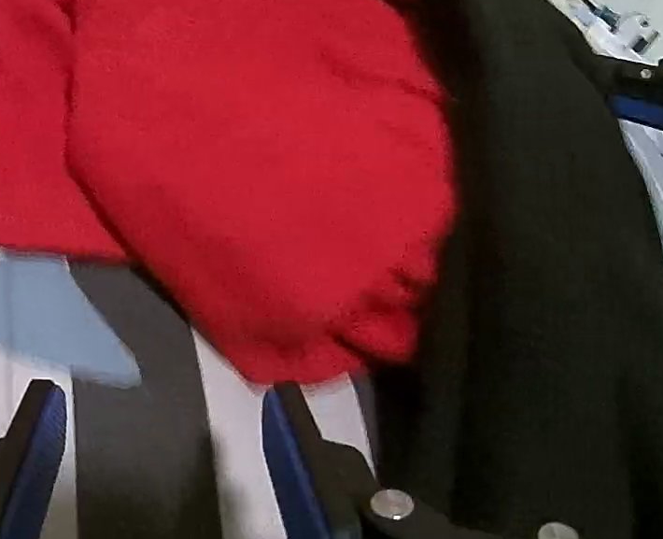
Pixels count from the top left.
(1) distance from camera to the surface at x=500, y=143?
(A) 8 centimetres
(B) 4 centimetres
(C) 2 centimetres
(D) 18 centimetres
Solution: D
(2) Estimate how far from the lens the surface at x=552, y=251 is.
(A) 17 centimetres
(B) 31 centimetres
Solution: A
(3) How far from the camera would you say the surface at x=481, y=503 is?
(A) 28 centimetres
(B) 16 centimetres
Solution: B
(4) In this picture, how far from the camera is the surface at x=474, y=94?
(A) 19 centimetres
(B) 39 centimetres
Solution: A
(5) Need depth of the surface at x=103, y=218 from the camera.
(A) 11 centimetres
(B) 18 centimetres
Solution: B
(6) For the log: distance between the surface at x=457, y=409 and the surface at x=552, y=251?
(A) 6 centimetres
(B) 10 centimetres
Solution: A
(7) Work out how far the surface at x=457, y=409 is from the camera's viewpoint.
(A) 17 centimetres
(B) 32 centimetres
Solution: A
